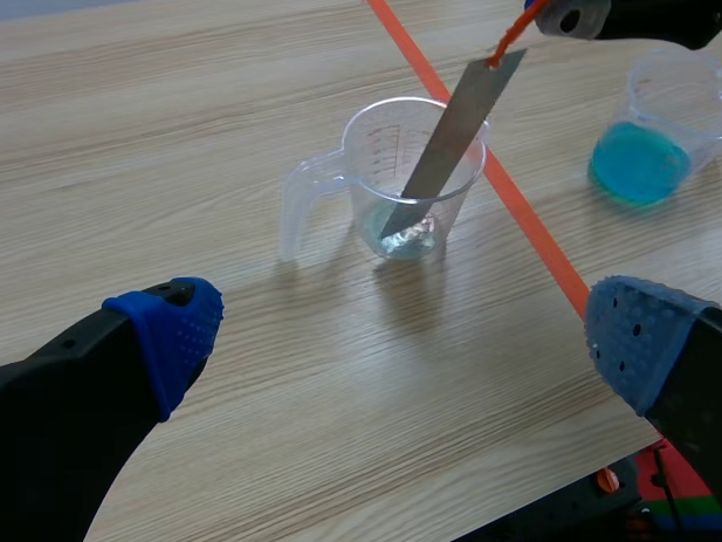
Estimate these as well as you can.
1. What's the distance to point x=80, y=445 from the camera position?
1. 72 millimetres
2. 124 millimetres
1
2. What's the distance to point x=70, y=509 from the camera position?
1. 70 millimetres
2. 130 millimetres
1
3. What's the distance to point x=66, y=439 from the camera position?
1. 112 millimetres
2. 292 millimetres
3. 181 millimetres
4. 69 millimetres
4
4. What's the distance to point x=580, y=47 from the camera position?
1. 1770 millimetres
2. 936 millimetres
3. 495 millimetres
3
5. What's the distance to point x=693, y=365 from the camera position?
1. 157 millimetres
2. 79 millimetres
2
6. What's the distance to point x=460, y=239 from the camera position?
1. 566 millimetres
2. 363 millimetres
2
